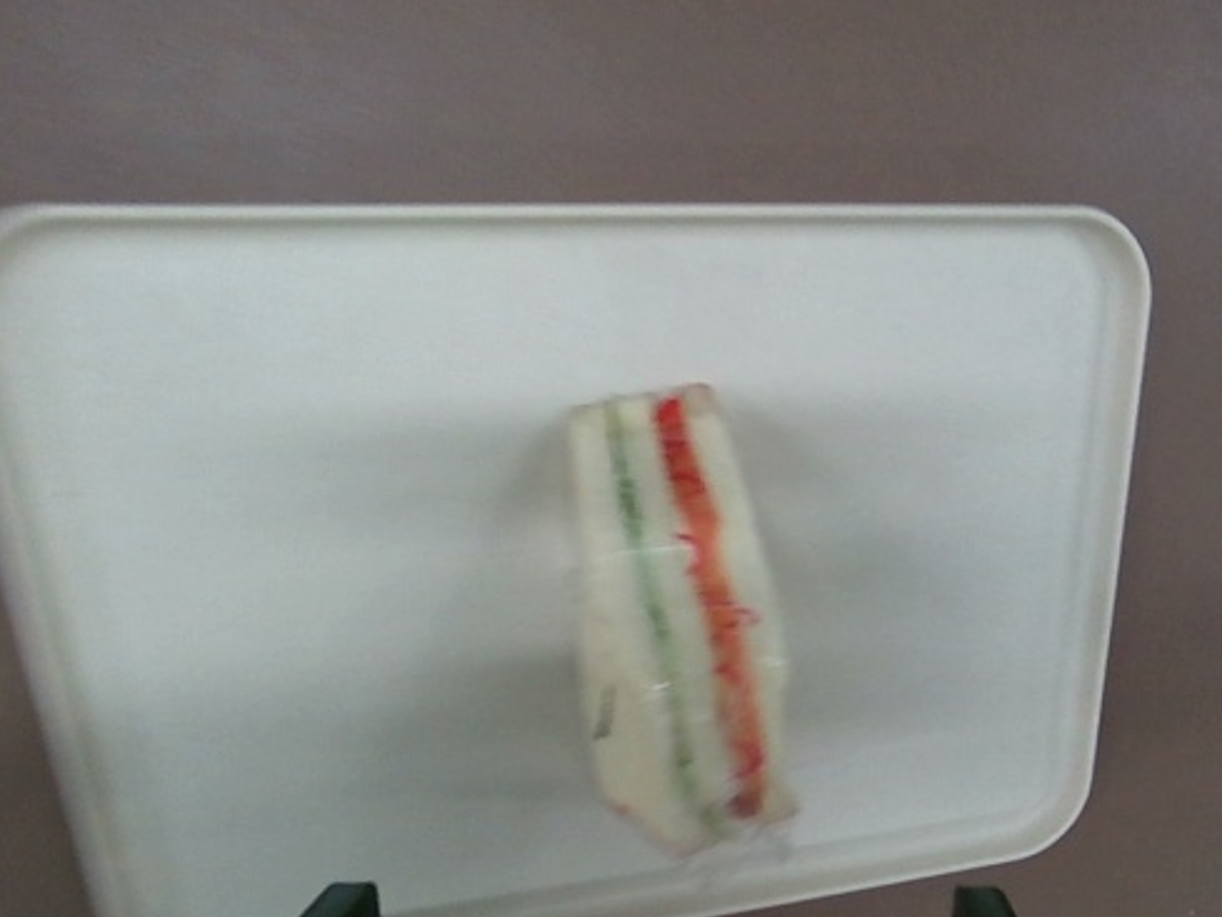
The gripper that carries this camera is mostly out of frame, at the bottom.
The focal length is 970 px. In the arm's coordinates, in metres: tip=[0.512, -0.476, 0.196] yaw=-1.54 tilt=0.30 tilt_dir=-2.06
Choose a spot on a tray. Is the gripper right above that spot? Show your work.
Tray: pixel (266, 475)
Where the gripper would land: (567, 578)
Gap right in the picture ≈ -0.091 m
Gap up in the picture ≈ 0.043 m
Picture right, in the arm's axes = (cos(yaw), sin(yaw)) = (cos(-1.54), sin(-1.54)) = (0.031, -1.000)
Picture up, in the arm's axes = (-sin(yaw), cos(yaw)) = (1.000, 0.031)
Move = gap right · picture right + gap up · picture up = -0.091 · (0.031, -1.000) + 0.043 · (1.000, 0.031) = (0.040, 0.092) m
Goal = tip + move = (0.512, -0.476) + (0.040, 0.092) = (0.552, -0.384) m
Distance to move = √(0.040² + 0.092²) = 0.100 m
Lined up (within 0.02 m)? 0.100 ≥ 0.02, so no
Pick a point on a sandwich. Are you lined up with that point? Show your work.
Sandwich: pixel (678, 625)
Where the gripper would land: (567, 578)
Gap right in the picture ≈ 0.028 m
Gap up in the picture ≈ -0.001 m
Picture right, in the arm's axes = (cos(yaw), sin(yaw)) = (cos(-1.54), sin(-1.54)) = (0.031, -1.000)
Picture up, in the arm's axes = (-sin(yaw), cos(yaw)) = (1.000, 0.031)
Move = gap right · picture right + gap up · picture up = 0.028 · (0.031, -1.000) + (-0.001) · (1.000, 0.031) = (0.000, -0.028) m
Goal = tip + move = (0.512, -0.476) + (0.000, -0.028) = (0.512, -0.504) m
Distance to move = √(0.000² + (-0.028)²) = 0.028 m
Lined up (within 0.02 m)? 0.028 ≥ 0.02, so no
